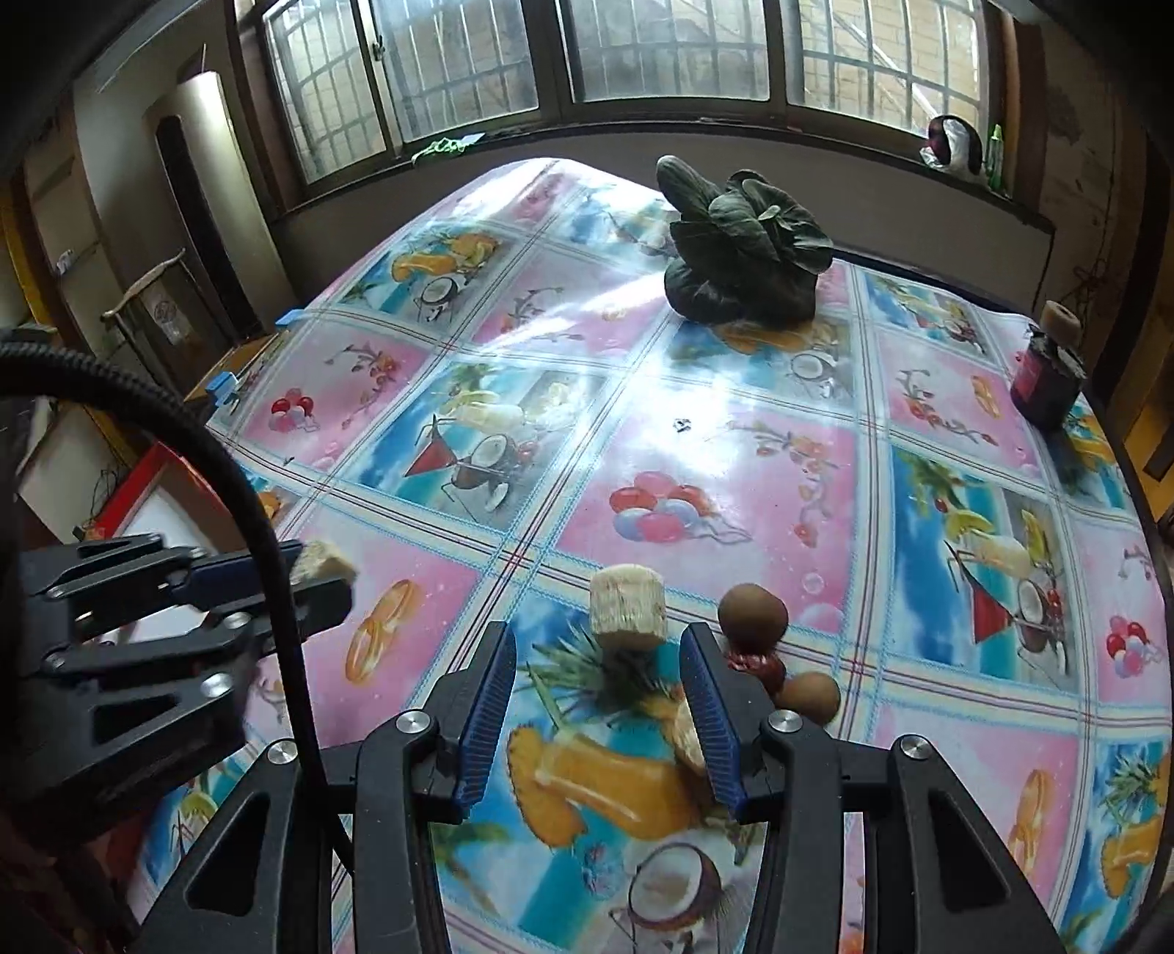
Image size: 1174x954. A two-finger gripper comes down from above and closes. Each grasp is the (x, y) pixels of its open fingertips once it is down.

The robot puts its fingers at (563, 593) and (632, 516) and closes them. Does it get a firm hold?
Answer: No

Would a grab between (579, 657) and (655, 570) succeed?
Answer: Yes

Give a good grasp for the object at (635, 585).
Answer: [[566, 623], [693, 617]]

